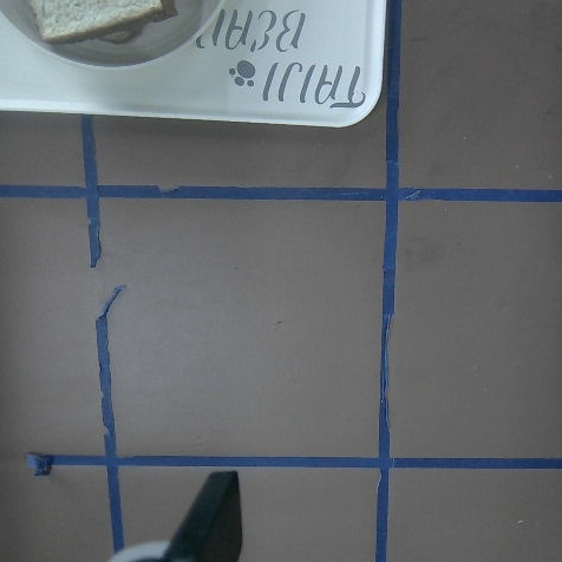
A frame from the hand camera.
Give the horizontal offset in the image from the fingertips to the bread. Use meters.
From here, 0.226 m to the left.
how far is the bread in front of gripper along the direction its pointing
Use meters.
That'd be 0.256 m.
